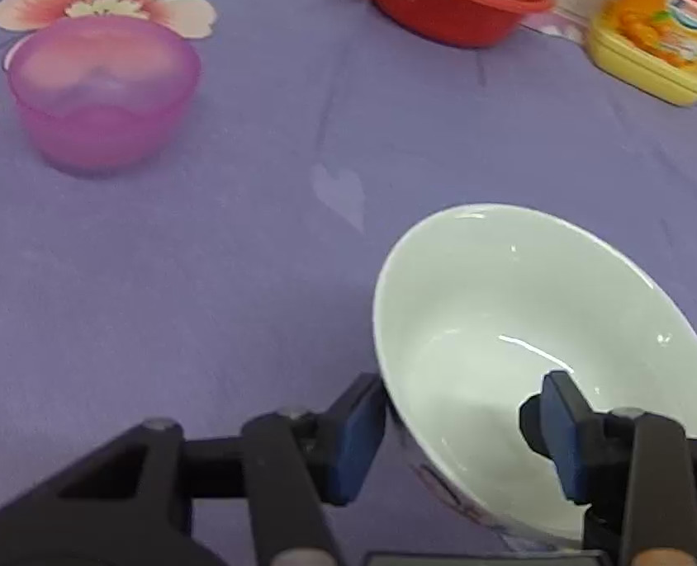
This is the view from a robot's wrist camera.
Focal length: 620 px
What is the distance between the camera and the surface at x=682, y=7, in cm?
Roughly 48.4 cm.
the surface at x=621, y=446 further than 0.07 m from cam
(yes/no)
Yes.
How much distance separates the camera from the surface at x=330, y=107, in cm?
Roughly 38.0 cm.
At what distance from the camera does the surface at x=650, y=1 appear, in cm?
Roughly 49.5 cm.
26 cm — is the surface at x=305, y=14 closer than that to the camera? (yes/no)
No.
